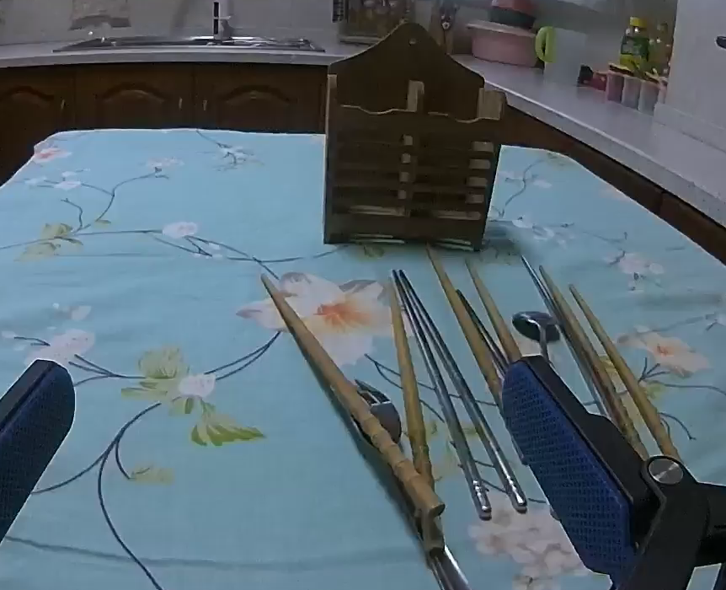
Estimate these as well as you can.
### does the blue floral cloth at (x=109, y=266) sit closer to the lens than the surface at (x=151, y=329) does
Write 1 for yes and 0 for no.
0

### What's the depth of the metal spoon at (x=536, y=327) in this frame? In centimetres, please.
34.8cm

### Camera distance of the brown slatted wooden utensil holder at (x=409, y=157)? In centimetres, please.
40.5cm

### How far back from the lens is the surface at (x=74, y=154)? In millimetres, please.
554mm

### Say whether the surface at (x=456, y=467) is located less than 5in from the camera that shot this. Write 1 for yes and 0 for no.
0

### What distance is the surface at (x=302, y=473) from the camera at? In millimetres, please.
227mm

